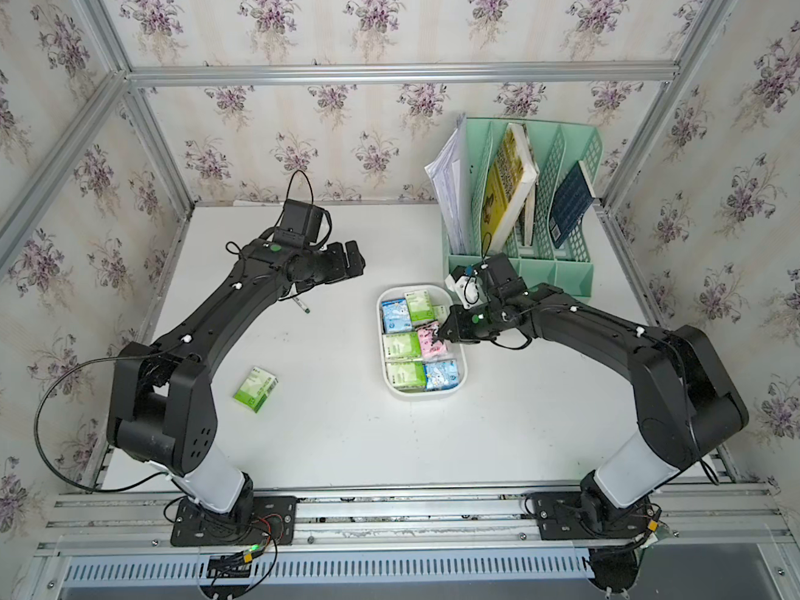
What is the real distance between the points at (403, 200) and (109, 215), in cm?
72.0
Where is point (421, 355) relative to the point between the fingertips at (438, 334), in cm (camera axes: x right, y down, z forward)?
-3.6, 4.1, -0.7
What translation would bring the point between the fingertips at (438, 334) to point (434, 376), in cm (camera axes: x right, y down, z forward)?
-1.0, 8.1, -1.6
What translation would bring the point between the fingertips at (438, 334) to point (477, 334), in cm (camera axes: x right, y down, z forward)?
5.7, -1.9, -9.8
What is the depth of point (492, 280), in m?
0.74
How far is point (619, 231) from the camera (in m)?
1.23
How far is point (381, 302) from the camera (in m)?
0.96
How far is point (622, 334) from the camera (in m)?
0.53
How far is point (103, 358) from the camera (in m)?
0.42
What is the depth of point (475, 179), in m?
1.15
